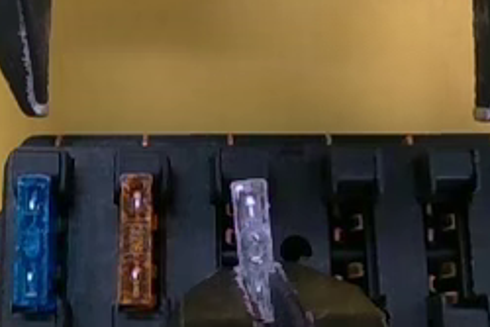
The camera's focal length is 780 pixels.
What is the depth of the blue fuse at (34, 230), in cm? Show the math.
True span ≈ 2.1 cm
Opposite edges: (34, 175), (34, 312)
Span in pixels = 312 - 175 = 137 px
Depth = focal length · true span / span in pixels = 780 · 2.1 / 137 = 12.0 cm
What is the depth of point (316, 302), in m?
0.084
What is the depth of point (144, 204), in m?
0.118
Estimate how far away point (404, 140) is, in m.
0.134
